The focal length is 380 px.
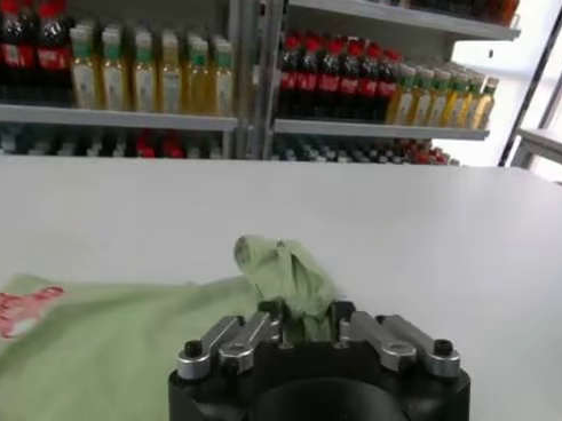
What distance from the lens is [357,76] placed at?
120.0 cm

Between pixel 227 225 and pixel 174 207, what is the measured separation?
7.3 cm

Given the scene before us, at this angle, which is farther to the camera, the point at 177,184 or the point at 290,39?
the point at 290,39

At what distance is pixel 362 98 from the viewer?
1238mm

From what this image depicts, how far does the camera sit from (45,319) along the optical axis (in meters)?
0.267

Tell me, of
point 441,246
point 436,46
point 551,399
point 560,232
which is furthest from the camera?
point 436,46

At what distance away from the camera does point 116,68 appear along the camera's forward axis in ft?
3.221

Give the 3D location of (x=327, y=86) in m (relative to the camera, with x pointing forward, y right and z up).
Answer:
(1.184, 0.147, 0.387)

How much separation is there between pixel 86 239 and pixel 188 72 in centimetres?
78.9

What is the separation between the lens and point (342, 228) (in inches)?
18.82

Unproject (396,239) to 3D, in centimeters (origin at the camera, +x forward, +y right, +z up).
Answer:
(47.1, 14.5, -3.7)

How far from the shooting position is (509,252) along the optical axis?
1.594 feet

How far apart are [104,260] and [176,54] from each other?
2.718 feet

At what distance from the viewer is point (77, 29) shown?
0.944 meters

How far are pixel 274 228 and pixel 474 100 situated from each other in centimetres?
123.1

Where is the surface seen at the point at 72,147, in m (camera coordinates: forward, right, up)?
(1.150, -0.634, 0.193)

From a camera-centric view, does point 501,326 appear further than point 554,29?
No

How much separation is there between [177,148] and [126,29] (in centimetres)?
35.7

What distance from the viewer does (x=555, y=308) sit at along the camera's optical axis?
39.3 centimetres

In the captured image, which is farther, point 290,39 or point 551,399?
point 290,39

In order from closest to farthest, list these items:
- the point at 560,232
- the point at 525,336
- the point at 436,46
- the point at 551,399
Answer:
the point at 551,399, the point at 525,336, the point at 560,232, the point at 436,46

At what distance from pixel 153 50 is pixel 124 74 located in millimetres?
106

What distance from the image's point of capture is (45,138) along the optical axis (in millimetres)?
1160
